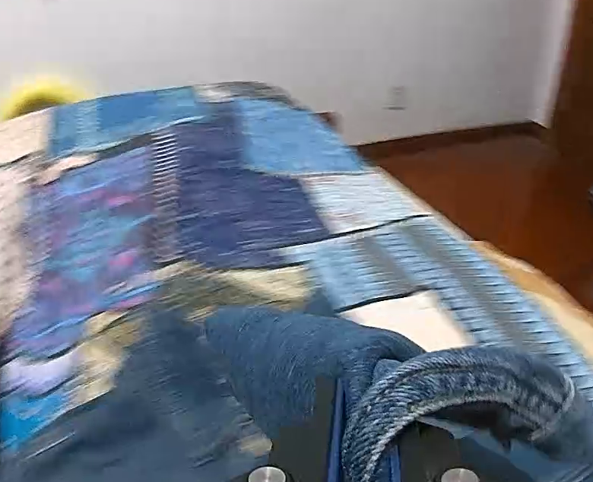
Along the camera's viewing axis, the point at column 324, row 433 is 85 millimeters out.
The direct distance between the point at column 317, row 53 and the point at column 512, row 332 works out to 1390 millimeters.
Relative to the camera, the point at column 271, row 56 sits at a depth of 1495 millimeters.
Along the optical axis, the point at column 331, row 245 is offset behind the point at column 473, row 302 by 128 millimeters.
